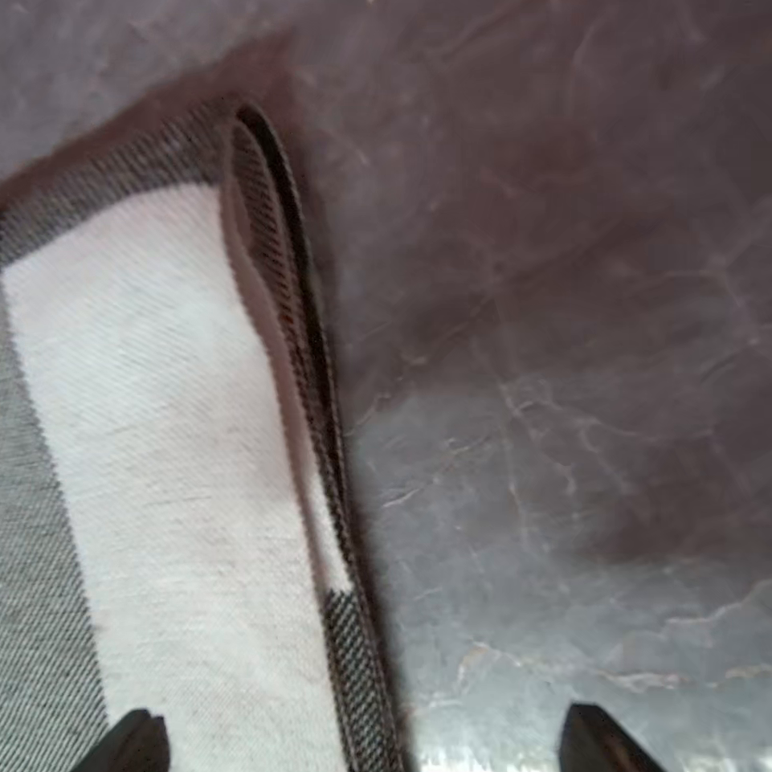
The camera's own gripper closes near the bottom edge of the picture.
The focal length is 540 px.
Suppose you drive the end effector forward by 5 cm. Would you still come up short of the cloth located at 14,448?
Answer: yes
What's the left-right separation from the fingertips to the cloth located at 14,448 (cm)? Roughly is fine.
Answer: left by 11 cm
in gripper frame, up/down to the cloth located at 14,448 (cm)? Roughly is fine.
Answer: up by 1 cm
